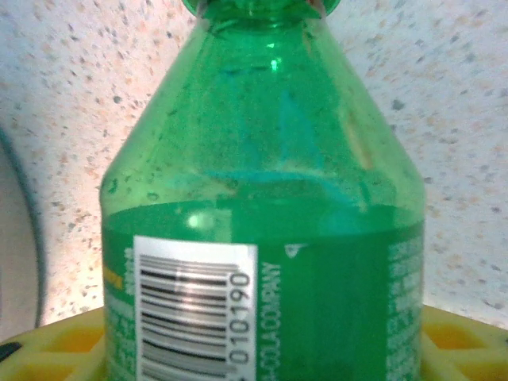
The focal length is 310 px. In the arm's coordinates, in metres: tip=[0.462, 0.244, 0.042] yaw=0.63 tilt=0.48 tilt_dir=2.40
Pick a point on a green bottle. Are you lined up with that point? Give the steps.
Green bottle: at (270, 199)
Where the gripper would land: (266, 283)
Offset right in the picture ≈ 0.006 m
Offset up in the picture ≈ 0.034 m
Picture right, in the arm's axes = (cos(yaw), sin(yaw)) = (cos(0.63), sin(0.63)) = (0.808, 0.589)
Picture up, in the arm's axes = (-sin(yaw), cos(yaw)) = (-0.589, 0.808)
Move = offset right × picture right + offset up × picture up = 0.006 × (0.808, 0.589) + 0.034 × (-0.589, 0.808) = (-0.015, 0.031) m
Goal = tip + move = (0.462, 0.244) + (-0.015, 0.031) = (0.447, 0.275) m
Distance to move = √((-0.015)² + 0.031²) = 0.034 m
Lined up (within 0.02 m)? 0.034 ≥ 0.02, so no
